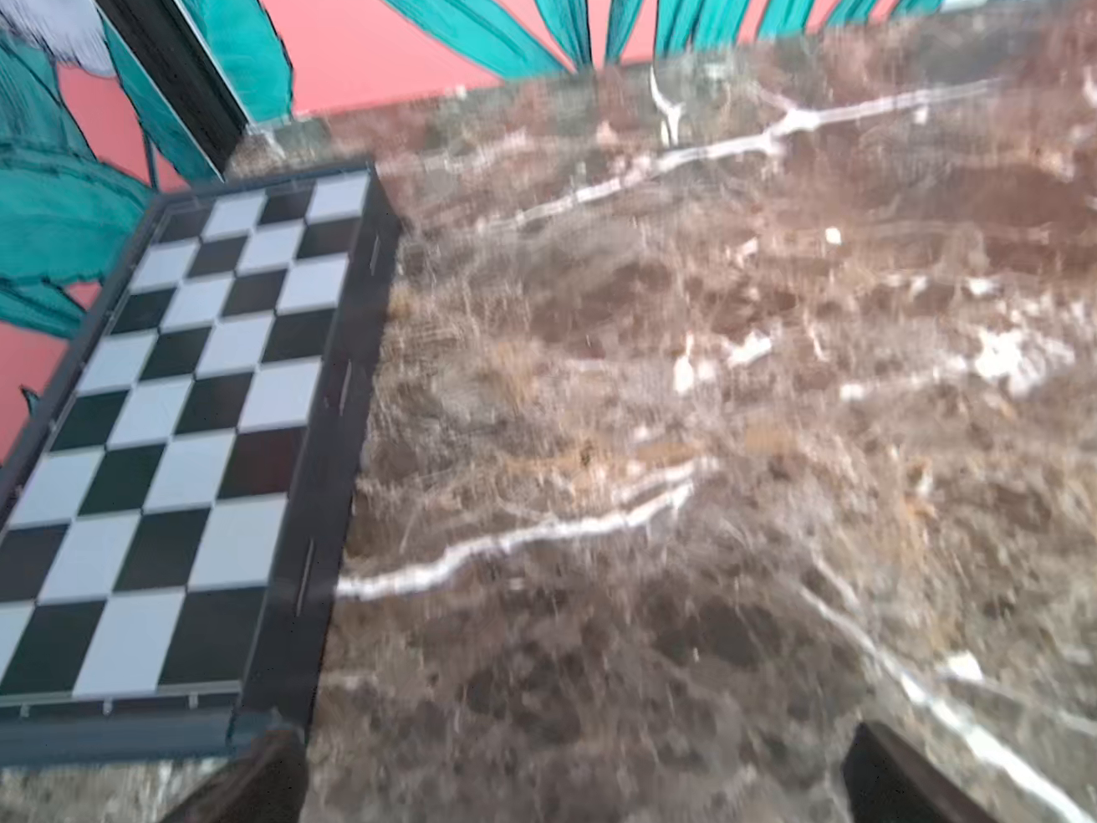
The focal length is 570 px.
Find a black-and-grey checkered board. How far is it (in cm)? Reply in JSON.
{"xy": [119, 586], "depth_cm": 17.9}
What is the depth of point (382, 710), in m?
0.18
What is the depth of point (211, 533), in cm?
18.4
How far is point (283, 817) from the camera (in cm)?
9.0
